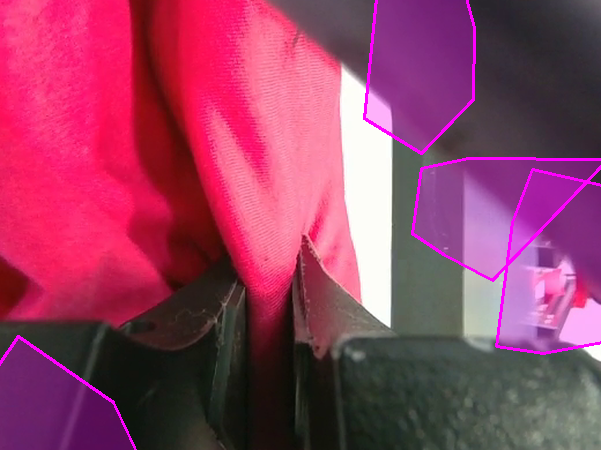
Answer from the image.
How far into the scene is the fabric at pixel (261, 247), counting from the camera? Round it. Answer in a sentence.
The fabric at pixel (261, 247) sits about 4 inches away.
